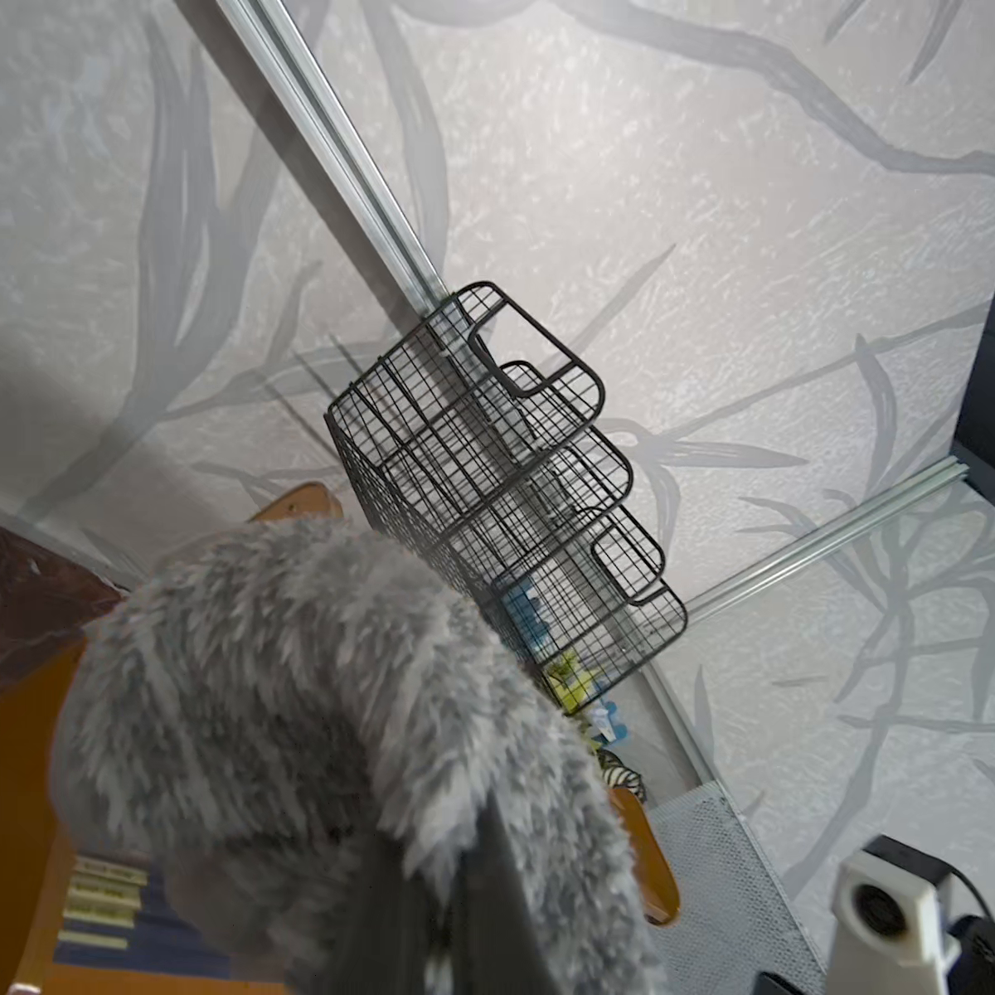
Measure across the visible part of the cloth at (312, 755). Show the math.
Real size ~ 9.6 cm
Edge pixels: (53, 755), (591, 755)
Size in pixels = 591 - 53 = 538 px
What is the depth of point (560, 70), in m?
0.387
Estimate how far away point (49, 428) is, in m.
0.449
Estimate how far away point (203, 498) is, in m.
0.542
